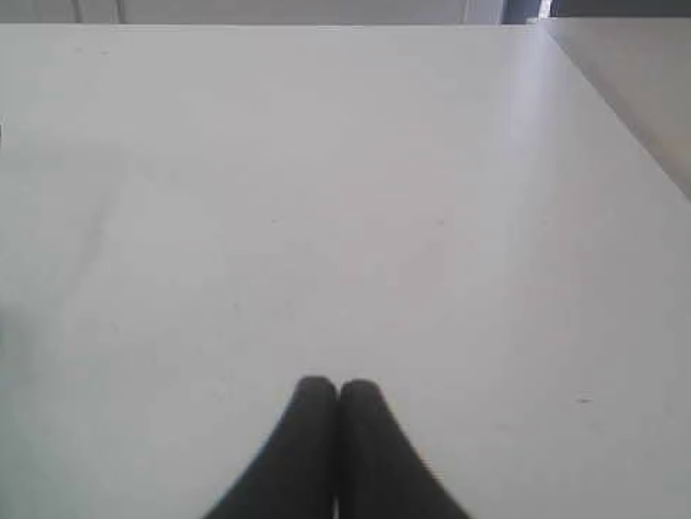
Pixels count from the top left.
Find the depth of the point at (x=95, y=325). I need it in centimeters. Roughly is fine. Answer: It's about 36 cm away.
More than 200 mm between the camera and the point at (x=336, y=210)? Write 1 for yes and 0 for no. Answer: 1
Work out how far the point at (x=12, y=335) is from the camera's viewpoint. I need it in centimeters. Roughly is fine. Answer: It's 35 cm away.
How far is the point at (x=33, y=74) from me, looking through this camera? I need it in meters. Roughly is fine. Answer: About 0.61 m from the camera.
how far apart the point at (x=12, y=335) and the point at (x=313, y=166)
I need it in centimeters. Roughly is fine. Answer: approx 23 cm
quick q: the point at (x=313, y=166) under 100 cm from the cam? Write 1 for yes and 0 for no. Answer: 1
